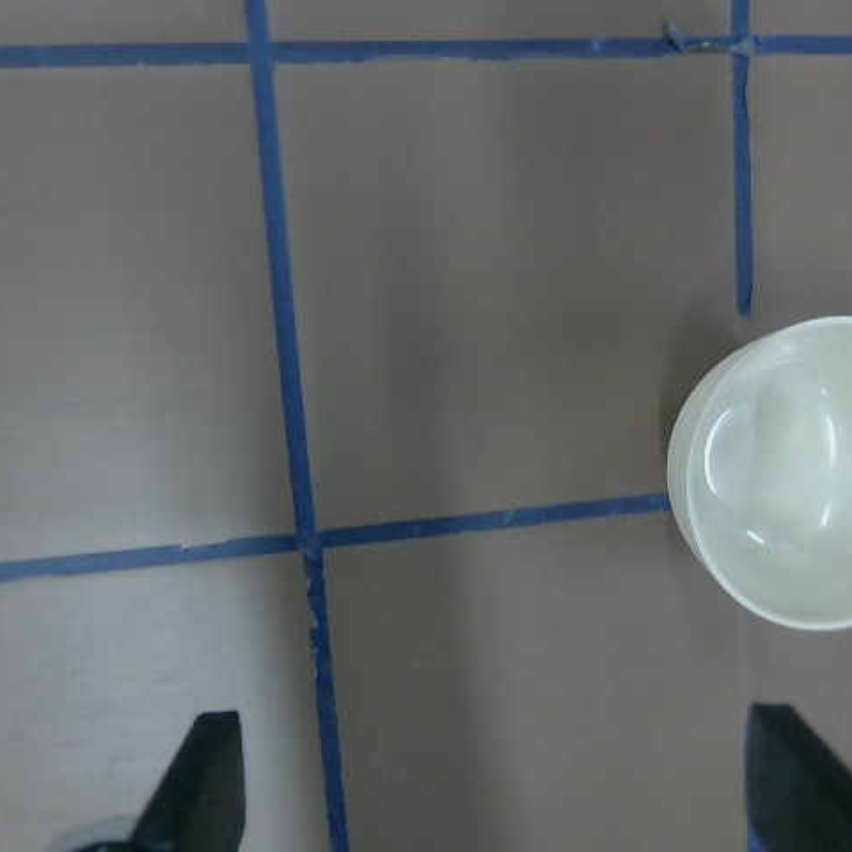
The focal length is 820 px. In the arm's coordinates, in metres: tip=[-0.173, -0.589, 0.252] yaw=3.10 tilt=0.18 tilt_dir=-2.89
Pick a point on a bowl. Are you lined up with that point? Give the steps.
Bowl: pixel (820, 465)
Spot straight below the gripper: (364, 513)
Offset right in the image ≈ 0.250 m
Offset up in the image ≈ 0.016 m
Image right, in the arm's axes = (cos(yaw), sin(yaw)) = (cos(3.10), sin(3.10)) = (-0.999, 0.042)
Image up, in the arm's axes = (-sin(yaw), cos(yaw)) = (-0.042, -0.999)
Move = offset right × image right + offset up × image up = 0.250 × (-0.999, 0.042) + 0.016 × (-0.042, -0.999) = (-0.250, -0.005) m
New position = tip + move = (-0.173, -0.589) + (-0.250, -0.005) = (-0.423, -0.594) m
Distance to move = √((-0.250)² + (-0.005)²) = 0.250 m
Lined up (within 0.02 m)? 0.250 ≥ 0.02, so no
